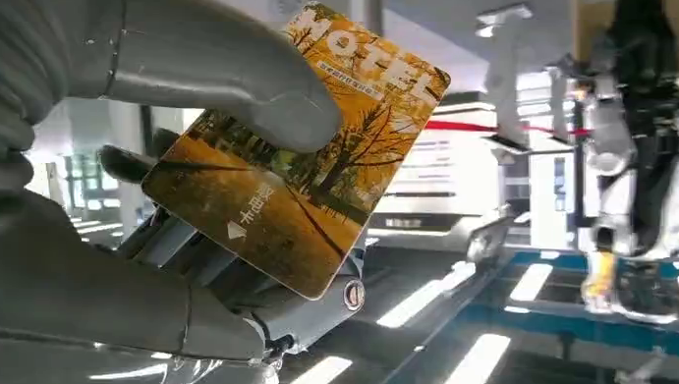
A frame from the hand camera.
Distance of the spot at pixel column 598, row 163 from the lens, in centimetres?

Around 151.2 centimetres.

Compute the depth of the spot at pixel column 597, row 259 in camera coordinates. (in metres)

Around 1.710 metres.

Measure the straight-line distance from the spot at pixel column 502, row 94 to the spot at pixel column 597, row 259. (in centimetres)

Around 176.3 centimetres.

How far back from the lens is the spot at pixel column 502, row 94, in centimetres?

Around 316.3 centimetres.

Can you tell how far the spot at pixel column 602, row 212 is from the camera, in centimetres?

Around 153.5 centimetres.

